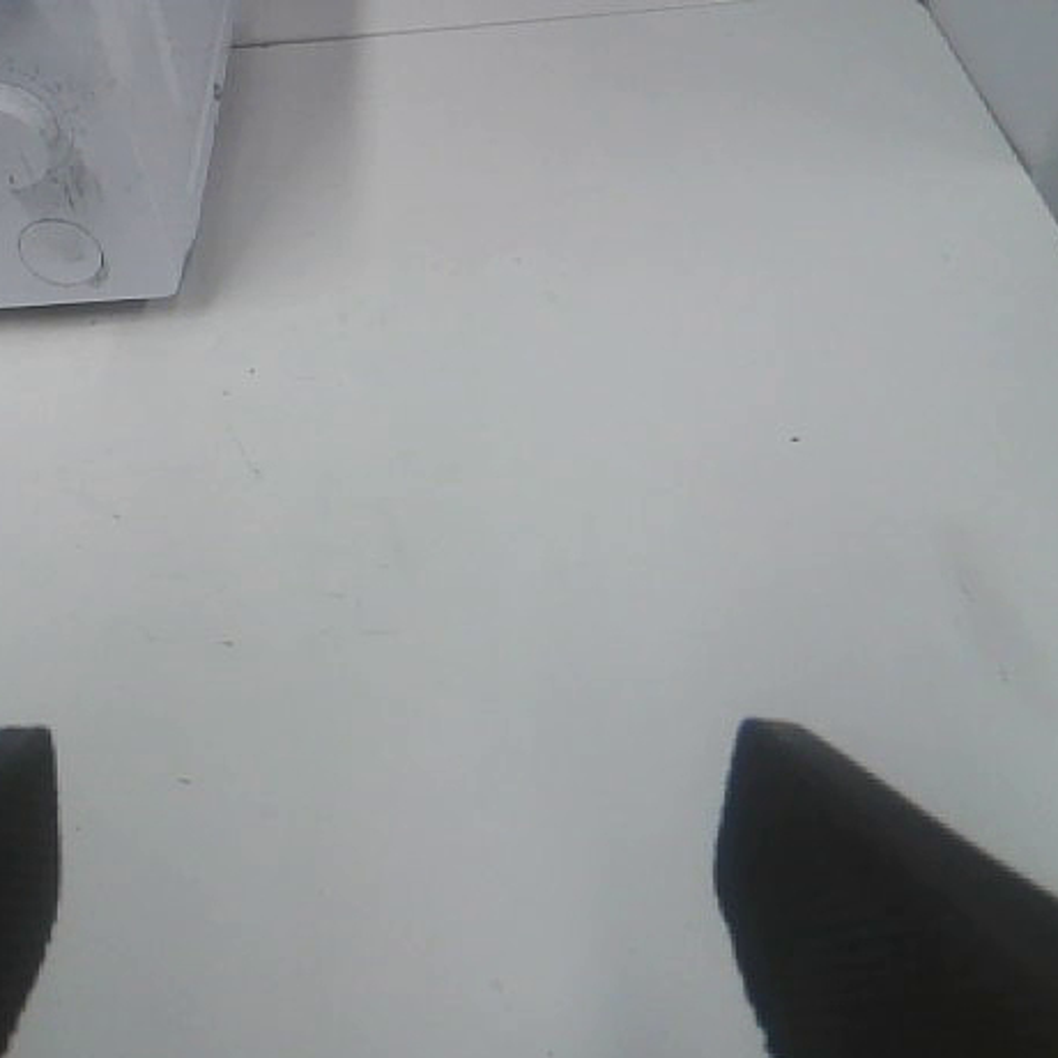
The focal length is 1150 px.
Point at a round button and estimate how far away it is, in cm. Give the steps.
Location: (58, 251)
Opposite edges: (21, 253), (102, 253)
Span in the image = 102 - 21 = 81 px
Actual span ≈ 3.5 cm
Distance = focal length × actual span / span in the image = 1150 × 3.5 / 81 = 49.7 cm
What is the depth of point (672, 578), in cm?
42.5
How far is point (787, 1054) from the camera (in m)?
0.106
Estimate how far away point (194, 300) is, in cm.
54.7
